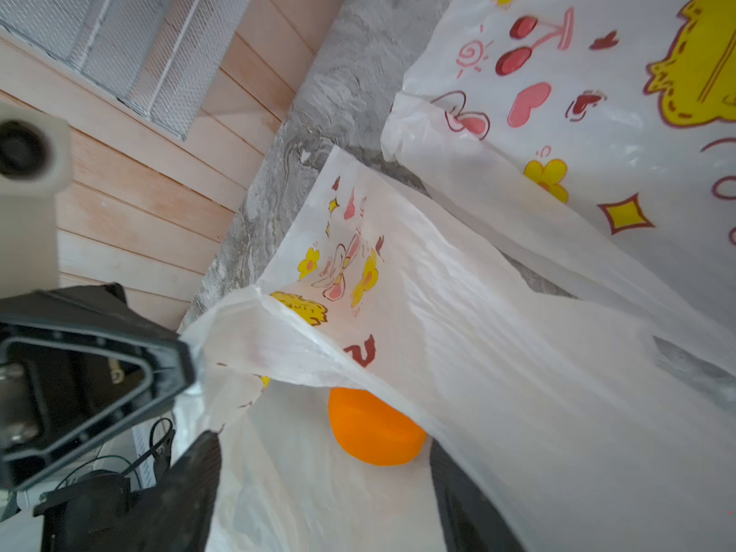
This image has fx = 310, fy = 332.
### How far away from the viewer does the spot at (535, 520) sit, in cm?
20.1 cm

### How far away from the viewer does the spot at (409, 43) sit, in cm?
36.9 cm

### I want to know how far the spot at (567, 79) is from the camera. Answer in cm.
22.6 cm

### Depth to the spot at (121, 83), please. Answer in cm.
33.0 cm

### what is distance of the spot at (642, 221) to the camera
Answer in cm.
19.6 cm

